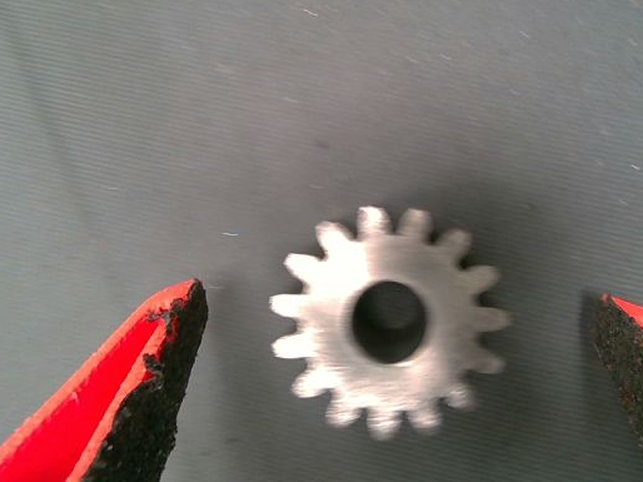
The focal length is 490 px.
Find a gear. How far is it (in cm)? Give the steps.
Location: (410, 384)
Endpoints: (276, 355), (476, 296)
Span in the image = sqrt((476 - 276)**2 + (355 - 296)**2) = 209 px
Real span ~ 3.8 cm
Distance = focal length * real span / span in the image = 490 * 3.8 / 209 = 8.9 cm
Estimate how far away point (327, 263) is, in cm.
9.0
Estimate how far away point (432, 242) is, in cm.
10.8
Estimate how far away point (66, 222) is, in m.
0.114
